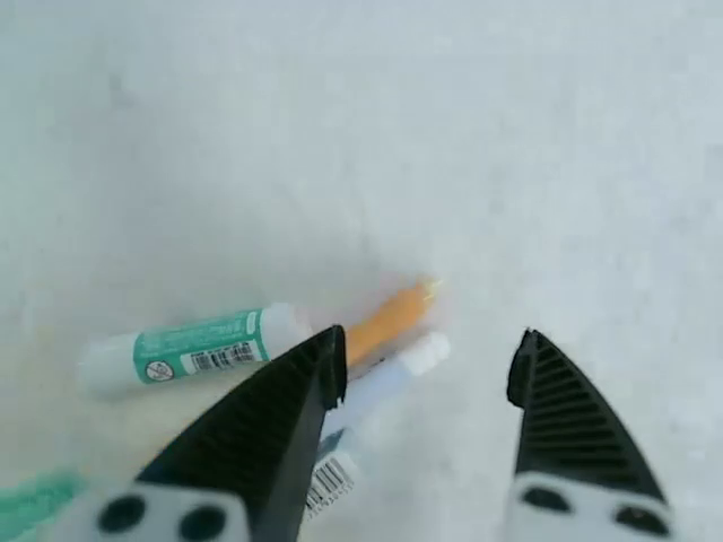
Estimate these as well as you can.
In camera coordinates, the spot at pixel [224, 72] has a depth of 0.207 meters.
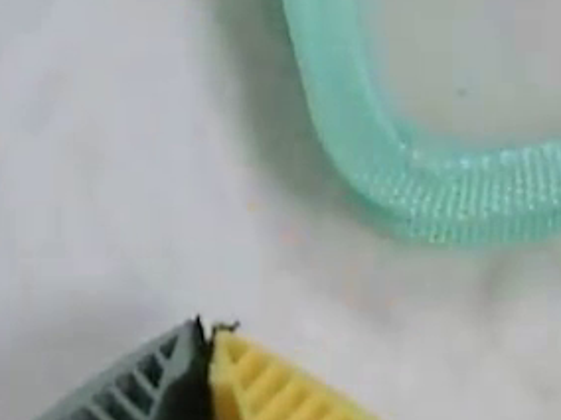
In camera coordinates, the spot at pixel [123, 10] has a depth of 0.158 meters.
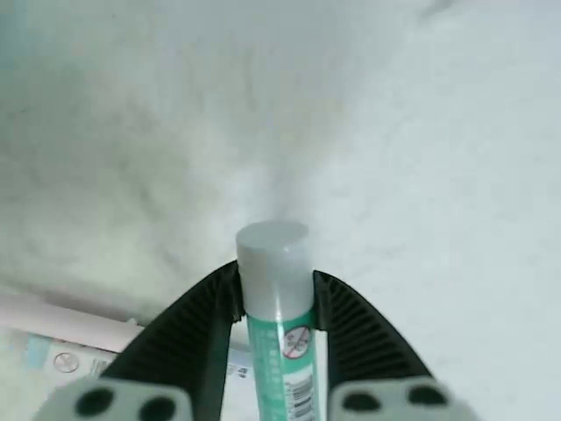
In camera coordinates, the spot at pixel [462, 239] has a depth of 0.207 meters.
